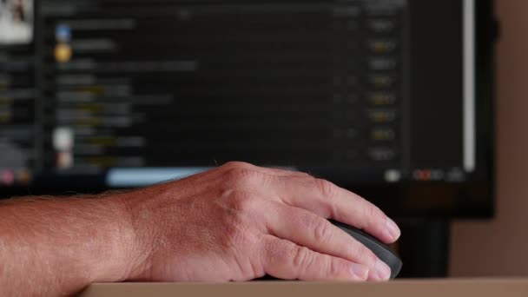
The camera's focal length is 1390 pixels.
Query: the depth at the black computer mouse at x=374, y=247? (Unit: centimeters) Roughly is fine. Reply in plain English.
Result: The range from the camera to the black computer mouse at x=374, y=247 is 87 centimeters.
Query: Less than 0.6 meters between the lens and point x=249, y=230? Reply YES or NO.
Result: NO
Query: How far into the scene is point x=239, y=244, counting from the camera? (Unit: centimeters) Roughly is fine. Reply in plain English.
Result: Looking through the camera, point x=239, y=244 is about 84 centimeters away.
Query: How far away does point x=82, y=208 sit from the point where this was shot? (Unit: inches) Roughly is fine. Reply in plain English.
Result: Point x=82, y=208 lies at roughly 33 inches from the camera.
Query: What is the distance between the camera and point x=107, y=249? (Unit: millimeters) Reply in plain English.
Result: Looking through the camera, point x=107, y=249 is about 813 millimeters away.
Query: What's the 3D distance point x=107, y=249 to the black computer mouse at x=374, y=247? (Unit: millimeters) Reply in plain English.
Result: The segment joining point x=107, y=249 and the black computer mouse at x=374, y=247 has a length of 169 millimeters.
